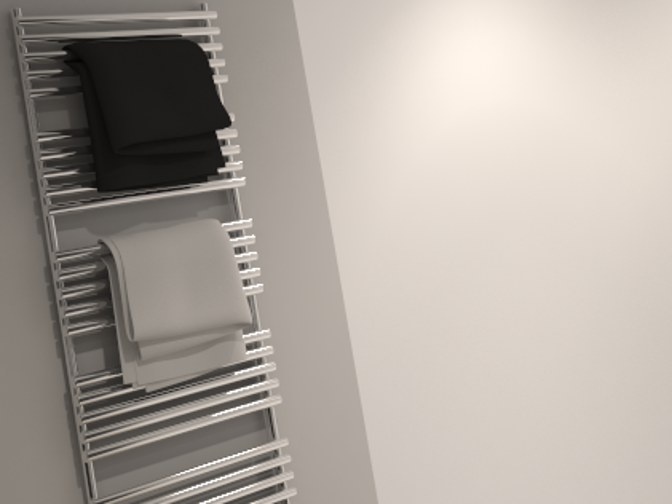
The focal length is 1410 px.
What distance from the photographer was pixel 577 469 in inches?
177

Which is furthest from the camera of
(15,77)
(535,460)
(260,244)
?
(535,460)

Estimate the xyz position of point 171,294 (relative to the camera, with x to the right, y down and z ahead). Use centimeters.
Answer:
(-32, 8, 281)

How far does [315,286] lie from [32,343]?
70 centimetres

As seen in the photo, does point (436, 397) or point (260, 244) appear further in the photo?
point (436, 397)

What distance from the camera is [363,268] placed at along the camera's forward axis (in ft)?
16.7

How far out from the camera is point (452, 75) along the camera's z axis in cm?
464

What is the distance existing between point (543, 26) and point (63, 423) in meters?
2.20

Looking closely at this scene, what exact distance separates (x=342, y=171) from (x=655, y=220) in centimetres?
135

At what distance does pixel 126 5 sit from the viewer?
9.57 ft

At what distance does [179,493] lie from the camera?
2.85 metres

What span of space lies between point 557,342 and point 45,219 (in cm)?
217

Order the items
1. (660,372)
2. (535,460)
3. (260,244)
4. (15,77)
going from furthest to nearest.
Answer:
1. (535,460)
2. (660,372)
3. (260,244)
4. (15,77)

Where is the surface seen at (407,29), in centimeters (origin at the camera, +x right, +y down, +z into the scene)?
(24, -75, 475)

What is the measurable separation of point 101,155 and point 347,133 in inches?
93.0

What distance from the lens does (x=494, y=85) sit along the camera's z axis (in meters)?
4.51

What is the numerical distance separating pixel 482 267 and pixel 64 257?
218 centimetres

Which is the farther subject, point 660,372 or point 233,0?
point 660,372

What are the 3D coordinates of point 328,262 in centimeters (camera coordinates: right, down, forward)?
(-2, 2, 322)

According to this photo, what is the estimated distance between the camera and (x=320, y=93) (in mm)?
5123

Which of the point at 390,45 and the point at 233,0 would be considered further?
the point at 390,45

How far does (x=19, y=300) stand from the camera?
8.88 feet

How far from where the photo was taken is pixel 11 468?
267 centimetres
